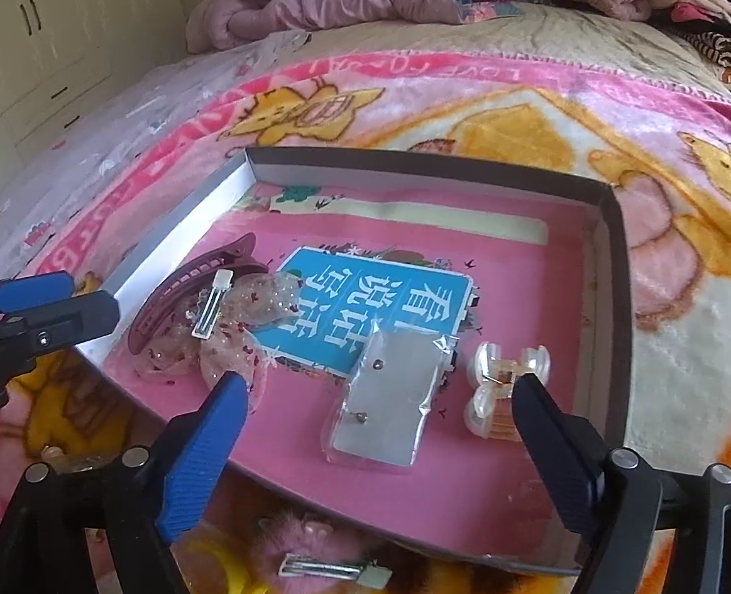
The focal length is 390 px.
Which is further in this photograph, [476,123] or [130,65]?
[130,65]

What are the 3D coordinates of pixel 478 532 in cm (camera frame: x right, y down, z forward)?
(4.5, 9.8, 13.3)

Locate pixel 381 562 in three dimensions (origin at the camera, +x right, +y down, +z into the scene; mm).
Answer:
(5, 111, 133)

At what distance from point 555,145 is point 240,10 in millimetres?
1390

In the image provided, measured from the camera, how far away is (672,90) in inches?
16.27

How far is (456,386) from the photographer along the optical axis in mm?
180

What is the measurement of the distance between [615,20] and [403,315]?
56.90 inches

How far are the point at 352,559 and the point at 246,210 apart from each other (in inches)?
10.99

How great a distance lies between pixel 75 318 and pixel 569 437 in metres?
0.170

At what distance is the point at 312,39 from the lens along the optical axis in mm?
934

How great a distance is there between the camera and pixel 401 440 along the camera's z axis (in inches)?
6.17

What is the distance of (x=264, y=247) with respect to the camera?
277 millimetres

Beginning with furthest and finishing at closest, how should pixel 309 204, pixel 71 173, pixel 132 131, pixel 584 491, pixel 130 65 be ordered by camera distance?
1. pixel 130 65
2. pixel 132 131
3. pixel 71 173
4. pixel 309 204
5. pixel 584 491

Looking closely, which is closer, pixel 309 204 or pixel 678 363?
pixel 678 363

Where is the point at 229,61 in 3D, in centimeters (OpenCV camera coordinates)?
(-38.4, -64.6, 87.8)

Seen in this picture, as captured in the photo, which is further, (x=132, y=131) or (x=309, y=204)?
(x=132, y=131)

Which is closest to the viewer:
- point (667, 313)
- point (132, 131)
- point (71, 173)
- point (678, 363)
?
point (678, 363)

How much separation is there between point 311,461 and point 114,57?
2.663 meters

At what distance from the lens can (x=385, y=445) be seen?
0.159 metres

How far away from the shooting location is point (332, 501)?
0.153 m

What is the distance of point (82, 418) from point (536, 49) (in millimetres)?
894

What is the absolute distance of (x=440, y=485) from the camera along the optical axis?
0.493 ft

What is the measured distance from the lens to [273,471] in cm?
16.6
